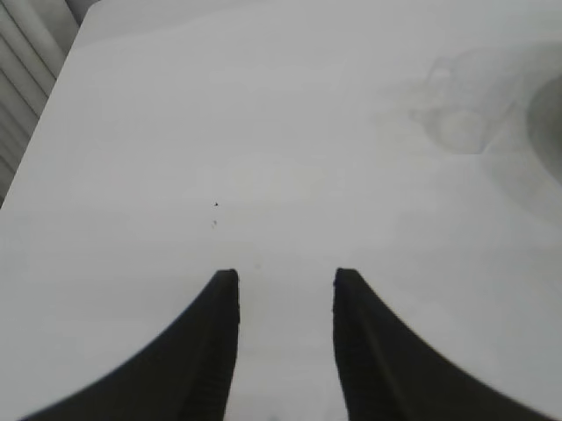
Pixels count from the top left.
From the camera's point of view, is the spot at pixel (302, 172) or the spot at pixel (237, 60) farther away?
spot at pixel (237, 60)
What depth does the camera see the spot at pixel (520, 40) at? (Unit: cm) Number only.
54.0
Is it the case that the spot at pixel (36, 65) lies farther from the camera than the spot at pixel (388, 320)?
Yes
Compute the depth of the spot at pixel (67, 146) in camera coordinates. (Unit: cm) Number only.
48.8
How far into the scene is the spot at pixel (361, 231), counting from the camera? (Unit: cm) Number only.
40.8
